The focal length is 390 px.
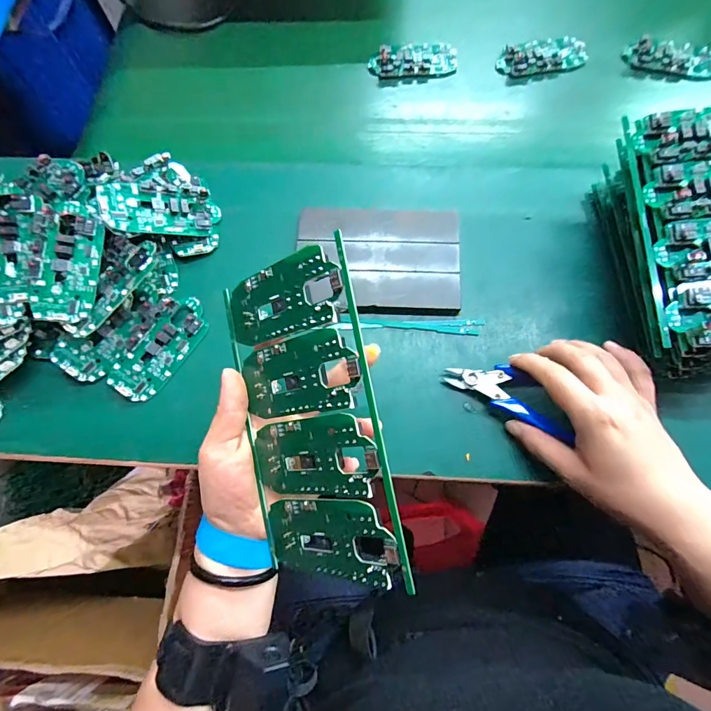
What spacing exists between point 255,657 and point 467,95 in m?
0.533

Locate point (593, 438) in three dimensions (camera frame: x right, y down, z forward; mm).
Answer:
(157, 55, 260)

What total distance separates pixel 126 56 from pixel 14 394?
0.395 meters

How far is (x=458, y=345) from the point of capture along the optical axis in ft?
1.123

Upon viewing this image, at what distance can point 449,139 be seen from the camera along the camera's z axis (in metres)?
0.412

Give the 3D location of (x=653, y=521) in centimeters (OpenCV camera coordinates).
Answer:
(18.4, 10.2, 24.2)

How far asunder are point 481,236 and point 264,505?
291 mm

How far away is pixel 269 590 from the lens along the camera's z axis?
0.274 meters

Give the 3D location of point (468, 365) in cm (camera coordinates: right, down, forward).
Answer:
(9.7, 0.9, 33.8)

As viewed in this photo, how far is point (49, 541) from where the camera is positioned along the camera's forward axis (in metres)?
0.471

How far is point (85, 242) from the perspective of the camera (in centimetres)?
32.0

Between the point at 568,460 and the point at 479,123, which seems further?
the point at 479,123

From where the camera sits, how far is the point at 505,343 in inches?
13.41

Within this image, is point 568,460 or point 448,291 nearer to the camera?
point 568,460

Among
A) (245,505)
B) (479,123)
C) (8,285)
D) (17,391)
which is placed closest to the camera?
(245,505)

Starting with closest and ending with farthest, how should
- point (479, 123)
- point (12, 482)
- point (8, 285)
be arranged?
1. point (8, 285)
2. point (479, 123)
3. point (12, 482)

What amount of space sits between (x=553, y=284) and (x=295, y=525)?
0.967ft

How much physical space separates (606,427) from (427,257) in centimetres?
19.4

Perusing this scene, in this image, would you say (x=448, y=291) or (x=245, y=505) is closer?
(x=245, y=505)

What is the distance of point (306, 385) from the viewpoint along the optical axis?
0.753 feet

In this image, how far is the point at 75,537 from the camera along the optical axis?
1.562ft

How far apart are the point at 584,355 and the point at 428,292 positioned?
0.131 meters

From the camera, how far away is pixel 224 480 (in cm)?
24.8
